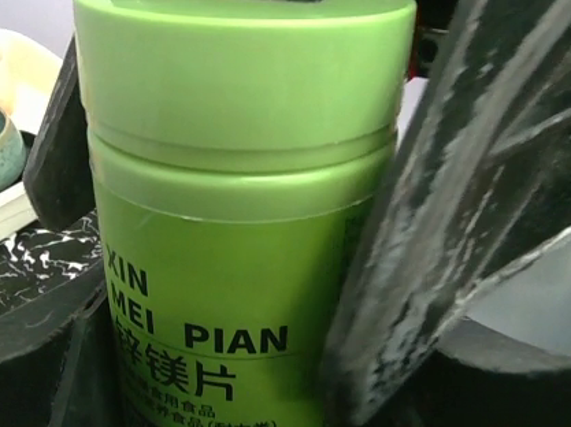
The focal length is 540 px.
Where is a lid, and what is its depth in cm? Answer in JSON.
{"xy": [214, 70], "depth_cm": 6.1}
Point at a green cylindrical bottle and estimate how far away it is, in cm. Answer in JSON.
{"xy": [241, 91], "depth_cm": 6.2}
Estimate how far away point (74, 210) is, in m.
0.117
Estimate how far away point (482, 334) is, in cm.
8.1
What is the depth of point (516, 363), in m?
0.064
